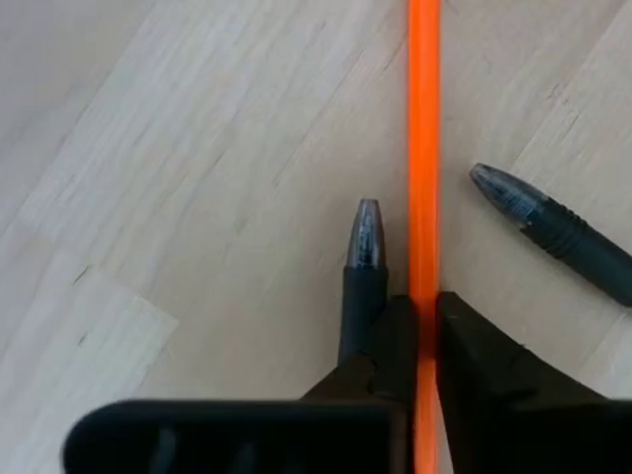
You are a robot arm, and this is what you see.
(1) How far should the hand move laterally to line up with the black pen at 362,300? In cm, please.
Solution: 1.2 cm to the left
(2) To center the orange pencil on the gripper's axis, what sideways and vertical motion is required? In cm, please.
Solution: 0.2 cm to the right, then 4.9 cm up
